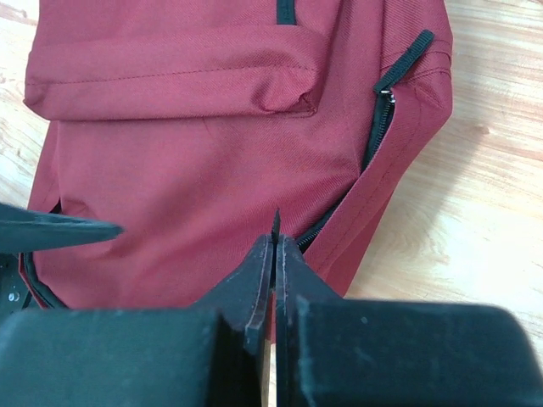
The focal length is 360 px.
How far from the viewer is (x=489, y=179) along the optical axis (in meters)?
0.233

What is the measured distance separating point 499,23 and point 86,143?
31.1 cm

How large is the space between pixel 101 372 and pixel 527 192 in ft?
0.855

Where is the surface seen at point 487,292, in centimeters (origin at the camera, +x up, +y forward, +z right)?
(-5.5, 22.5, 13.5)

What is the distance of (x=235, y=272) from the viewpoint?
0.103 m

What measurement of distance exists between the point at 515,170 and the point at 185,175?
21.3cm

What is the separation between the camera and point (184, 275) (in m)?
0.257

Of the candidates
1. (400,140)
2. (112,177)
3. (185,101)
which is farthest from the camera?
(112,177)

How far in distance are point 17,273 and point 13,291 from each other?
0.069 feet

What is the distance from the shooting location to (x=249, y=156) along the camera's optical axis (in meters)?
0.235

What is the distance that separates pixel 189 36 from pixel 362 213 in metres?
0.157

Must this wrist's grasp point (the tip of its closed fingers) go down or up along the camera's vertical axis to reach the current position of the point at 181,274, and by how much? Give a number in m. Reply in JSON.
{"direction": "down", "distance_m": 0.033}

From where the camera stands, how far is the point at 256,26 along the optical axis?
22.0cm

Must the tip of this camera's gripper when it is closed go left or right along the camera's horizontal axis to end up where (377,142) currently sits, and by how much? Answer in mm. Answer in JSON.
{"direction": "right", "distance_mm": 68}

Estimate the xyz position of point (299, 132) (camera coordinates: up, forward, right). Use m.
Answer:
(0.044, 0.228, 0.018)

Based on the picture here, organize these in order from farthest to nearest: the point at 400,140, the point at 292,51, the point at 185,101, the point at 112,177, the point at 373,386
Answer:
the point at 112,177 → the point at 185,101 → the point at 292,51 → the point at 400,140 → the point at 373,386

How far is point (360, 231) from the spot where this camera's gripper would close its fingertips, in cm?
7.0

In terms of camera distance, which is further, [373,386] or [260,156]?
[260,156]

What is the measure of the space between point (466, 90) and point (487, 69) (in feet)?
0.060

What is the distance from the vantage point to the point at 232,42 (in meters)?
0.220

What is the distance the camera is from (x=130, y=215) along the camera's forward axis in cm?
26.1

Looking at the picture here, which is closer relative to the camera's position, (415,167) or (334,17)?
(334,17)

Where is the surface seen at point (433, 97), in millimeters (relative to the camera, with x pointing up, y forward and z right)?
(59, 200, 89)

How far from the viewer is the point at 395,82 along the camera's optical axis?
20.3 centimetres

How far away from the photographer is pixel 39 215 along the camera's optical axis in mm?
165

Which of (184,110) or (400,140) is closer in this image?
(400,140)

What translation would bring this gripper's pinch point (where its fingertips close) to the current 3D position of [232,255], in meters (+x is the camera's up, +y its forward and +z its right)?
(-0.017, 0.088, -0.021)
